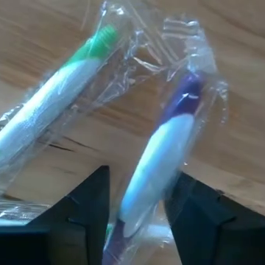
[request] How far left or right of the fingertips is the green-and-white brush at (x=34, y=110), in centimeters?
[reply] 4.1cm to the left.
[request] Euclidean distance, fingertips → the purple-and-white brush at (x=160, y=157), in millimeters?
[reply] 22mm.
